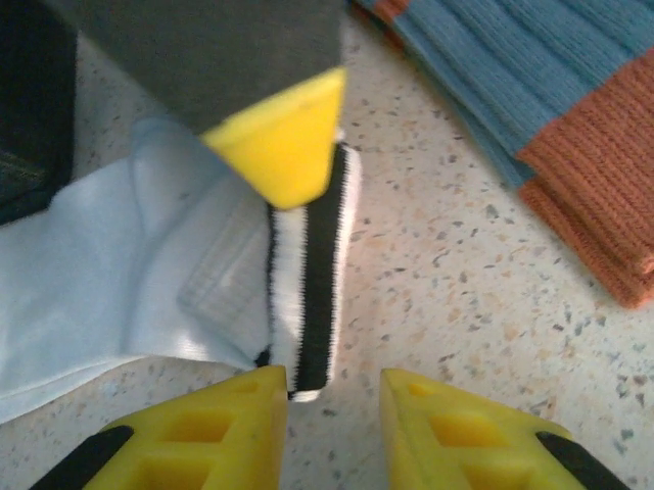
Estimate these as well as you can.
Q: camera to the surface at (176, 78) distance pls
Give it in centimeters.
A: I'd say 7.3 cm.
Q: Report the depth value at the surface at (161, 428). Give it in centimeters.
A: Looks like 6.4 cm.
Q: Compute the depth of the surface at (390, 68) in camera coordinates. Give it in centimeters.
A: Looks like 13.7 cm.
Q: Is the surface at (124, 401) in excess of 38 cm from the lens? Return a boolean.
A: false
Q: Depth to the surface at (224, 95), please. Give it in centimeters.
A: Maybe 7.9 cm.
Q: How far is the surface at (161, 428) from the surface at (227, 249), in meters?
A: Somewhere around 0.075 m.
